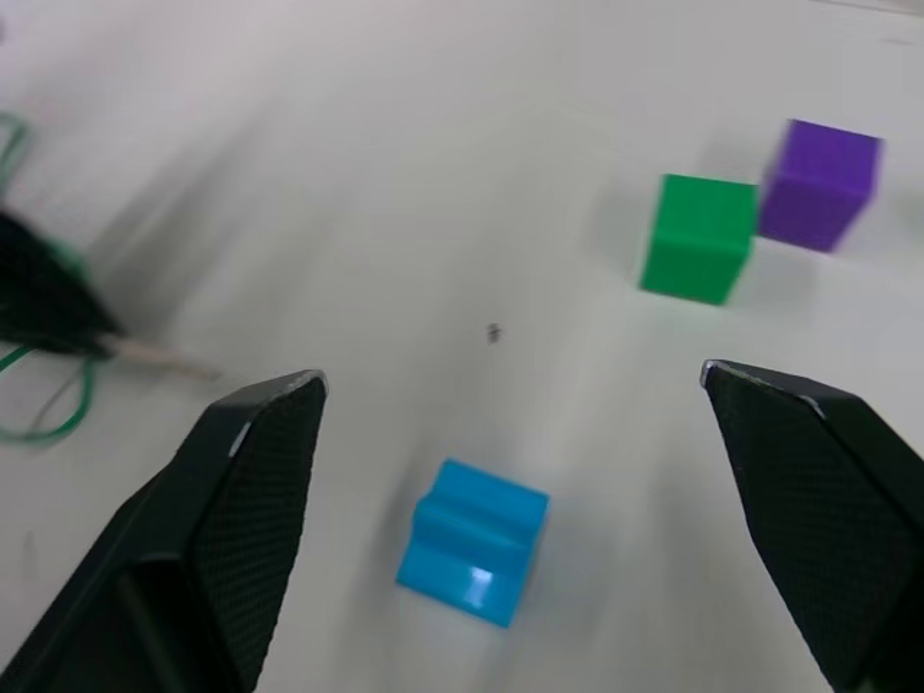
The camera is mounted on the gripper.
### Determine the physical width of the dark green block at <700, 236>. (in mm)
approx. 30 millimeters

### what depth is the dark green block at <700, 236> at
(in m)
approx. 0.172 meters

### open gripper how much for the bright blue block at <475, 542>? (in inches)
approx. 1.3 inches

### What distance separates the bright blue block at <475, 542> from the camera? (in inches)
approx. 5.7 inches

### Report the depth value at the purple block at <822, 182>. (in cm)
approx. 18.0 centimeters

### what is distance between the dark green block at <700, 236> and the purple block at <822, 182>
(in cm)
approx. 4.8 centimeters

